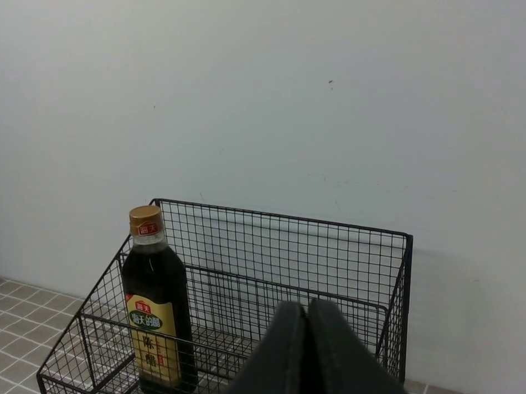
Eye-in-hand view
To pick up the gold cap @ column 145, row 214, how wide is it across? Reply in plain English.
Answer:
3.4 cm wide.
